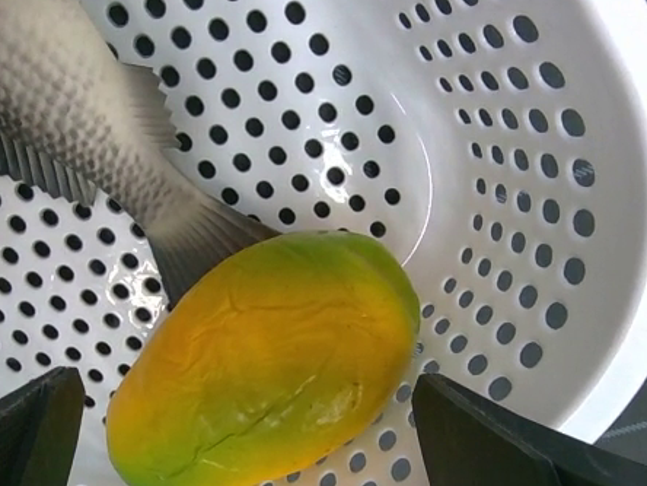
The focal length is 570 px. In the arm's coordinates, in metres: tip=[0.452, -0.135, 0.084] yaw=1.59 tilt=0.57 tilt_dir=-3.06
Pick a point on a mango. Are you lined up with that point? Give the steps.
Mango: pixel (274, 329)
Spot straight below the gripper: (248, 377)
Error right in the image ≈ 0.006 m
Error up in the image ≈ 0.012 m
Image right, in the arm's axes = (cos(yaw), sin(yaw)) = (cos(1.59), sin(1.59)) = (-0.019, 1.000)
Image up, in the arm's axes = (-sin(yaw), cos(yaw)) = (-1.000, -0.019)
Move = error right * image right + error up * image up = 0.006 * (-0.019, 1.000) + 0.012 * (-1.000, -0.019) = (-0.012, 0.006) m
New position = tip + move = (0.452, -0.135) + (-0.012, 0.006) = (0.440, -0.129) m
Distance to move = sqrt((-0.012)^2 + 0.006^2) = 0.013 m
Lined up (within 0.02 m)? 0.013 < 0.02, so yes
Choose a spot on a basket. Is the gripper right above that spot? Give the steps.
Basket: pixel (608, 175)
Spot straight below the gripper: (248, 377)
Error right in the image ≈ 0.076 m
Error up in the image ≈ 0.054 m
Image right, in the arm's axes = (cos(yaw), sin(yaw)) = (cos(1.59), sin(1.59)) = (-0.019, 1.000)
Image up, in the arm's axes = (-sin(yaw), cos(yaw)) = (-1.000, -0.019)
Move = error right * image right + error up * image up = 0.076 * (-0.019, 1.000) + 0.054 * (-1.000, -0.019) = (-0.055, 0.075) m
New position = tip + move = (0.452, -0.135) + (-0.055, 0.075) = (0.397, -0.060) m
Distance to move = sqrt((-0.055)^2 + 0.075^2) = 0.093 m
Lined up (within 0.02 m)? 0.093 >= 0.02, so no
